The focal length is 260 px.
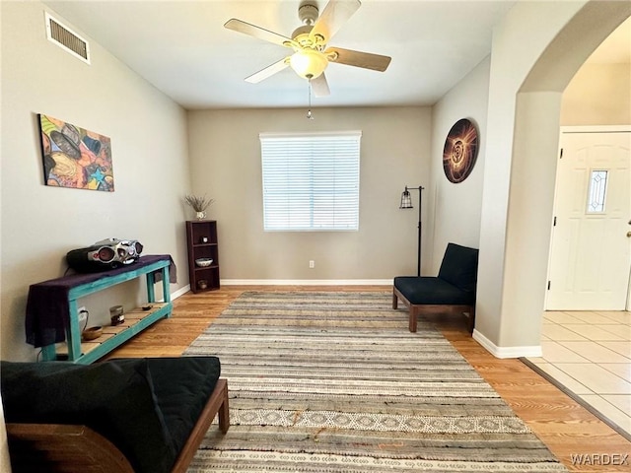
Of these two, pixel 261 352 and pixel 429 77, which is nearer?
pixel 261 352

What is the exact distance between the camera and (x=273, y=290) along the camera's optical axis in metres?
3.96

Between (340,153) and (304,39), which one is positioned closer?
(304,39)

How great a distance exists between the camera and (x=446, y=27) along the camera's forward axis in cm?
215

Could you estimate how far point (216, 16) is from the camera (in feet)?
6.63

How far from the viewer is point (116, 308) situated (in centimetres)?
241

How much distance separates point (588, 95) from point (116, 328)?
523 centimetres

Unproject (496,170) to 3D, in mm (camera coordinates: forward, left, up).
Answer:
(2156, -1507, 546)

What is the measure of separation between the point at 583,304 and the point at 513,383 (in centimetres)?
213

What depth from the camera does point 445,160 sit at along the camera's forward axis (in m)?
3.43

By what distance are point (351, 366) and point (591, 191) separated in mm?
3295

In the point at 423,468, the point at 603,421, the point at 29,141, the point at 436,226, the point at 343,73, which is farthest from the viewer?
the point at 436,226

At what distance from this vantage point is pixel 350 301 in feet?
11.4

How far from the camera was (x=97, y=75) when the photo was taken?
2377 millimetres

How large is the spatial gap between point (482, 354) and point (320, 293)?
2088 mm

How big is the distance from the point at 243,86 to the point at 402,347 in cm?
338

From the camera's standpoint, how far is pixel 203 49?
2.44 meters

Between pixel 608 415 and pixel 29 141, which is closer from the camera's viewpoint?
pixel 608 415

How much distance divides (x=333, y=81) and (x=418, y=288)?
8.30 ft

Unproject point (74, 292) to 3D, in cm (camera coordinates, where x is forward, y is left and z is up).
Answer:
(179, 167, -38)

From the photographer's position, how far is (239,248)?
4191 millimetres

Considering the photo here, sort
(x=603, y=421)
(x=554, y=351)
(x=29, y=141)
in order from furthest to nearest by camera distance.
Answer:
1. (x=554, y=351)
2. (x=29, y=141)
3. (x=603, y=421)

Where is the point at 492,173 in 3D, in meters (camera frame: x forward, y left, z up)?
(2.21, -1.51, 0.53)
